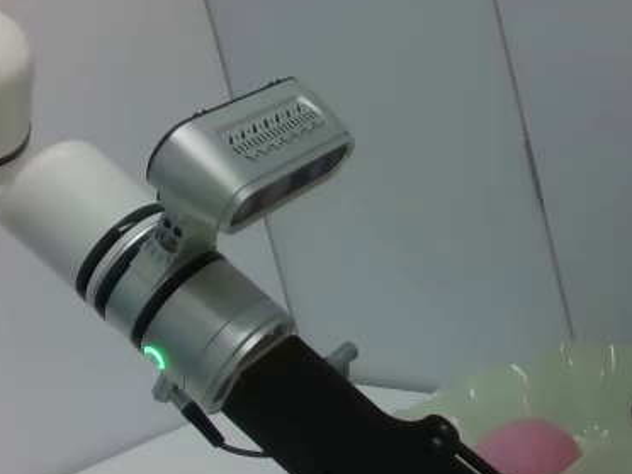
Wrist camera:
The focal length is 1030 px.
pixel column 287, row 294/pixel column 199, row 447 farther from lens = pixel column 287, row 294
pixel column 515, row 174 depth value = 724 mm
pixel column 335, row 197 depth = 925 mm
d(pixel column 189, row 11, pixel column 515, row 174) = 425 mm
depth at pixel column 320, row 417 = 430 mm
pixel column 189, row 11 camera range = 1010 mm
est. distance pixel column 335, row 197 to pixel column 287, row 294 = 167 mm
